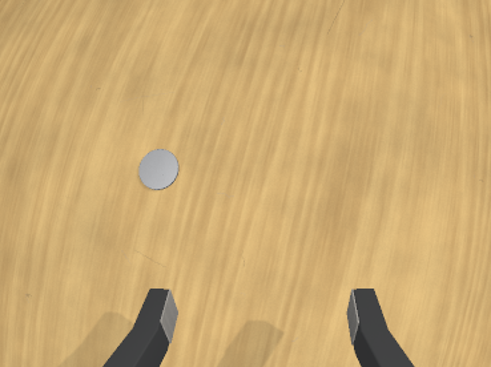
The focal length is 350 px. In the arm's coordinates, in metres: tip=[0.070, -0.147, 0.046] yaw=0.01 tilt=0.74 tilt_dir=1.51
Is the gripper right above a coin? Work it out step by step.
Coin: pixel (159, 169)
Going straight down, the gripper lands at: (260, 292)
Error right in the picture ≈ -0.060 m
Error up in the picture ≈ 0.073 m
Picture right, in the arm's axes = (cos(yaw), sin(yaw)) = (cos(0.01), sin(0.01)) = (1.000, 0.010)
Picture up, in the arm's axes = (-sin(yaw), cos(yaw)) = (-0.010, 1.000)
Move = error right · picture right + error up · picture up = -0.060 · (1.000, 0.010) + 0.073 · (-0.010, 1.000) = (-0.061, 0.072) m
New position = tip + move = (0.070, -0.147) + (-0.061, 0.072) = (0.009, -0.075) m
Length of the move = √((-0.061)² + 0.072²) = 0.094 m
Lined up (within 0.02 m)? 0.094 ≥ 0.02, so no
